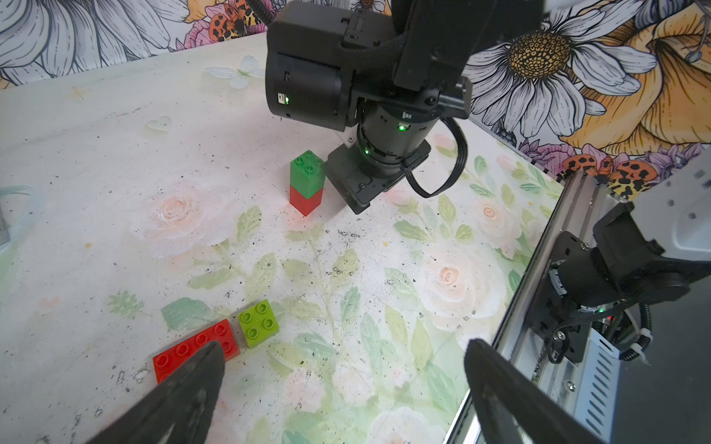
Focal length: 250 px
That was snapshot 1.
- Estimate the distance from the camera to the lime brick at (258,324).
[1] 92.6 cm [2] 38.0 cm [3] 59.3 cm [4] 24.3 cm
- 4
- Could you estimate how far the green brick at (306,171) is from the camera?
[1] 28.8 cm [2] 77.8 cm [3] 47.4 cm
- 1
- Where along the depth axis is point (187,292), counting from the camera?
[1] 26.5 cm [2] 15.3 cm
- 1
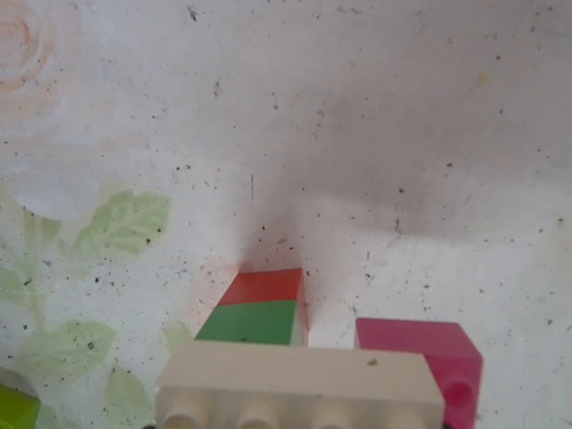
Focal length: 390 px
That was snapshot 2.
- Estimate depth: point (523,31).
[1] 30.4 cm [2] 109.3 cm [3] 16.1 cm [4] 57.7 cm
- 3
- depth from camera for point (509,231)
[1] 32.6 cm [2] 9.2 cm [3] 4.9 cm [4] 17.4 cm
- 4
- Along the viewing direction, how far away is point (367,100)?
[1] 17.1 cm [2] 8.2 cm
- 1
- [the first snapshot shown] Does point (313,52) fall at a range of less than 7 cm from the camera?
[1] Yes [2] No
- 2
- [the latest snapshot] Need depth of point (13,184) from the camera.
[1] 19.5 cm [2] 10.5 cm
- 1
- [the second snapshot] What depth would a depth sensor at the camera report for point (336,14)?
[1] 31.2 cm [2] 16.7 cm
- 2
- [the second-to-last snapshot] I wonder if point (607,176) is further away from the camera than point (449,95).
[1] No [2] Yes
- 2
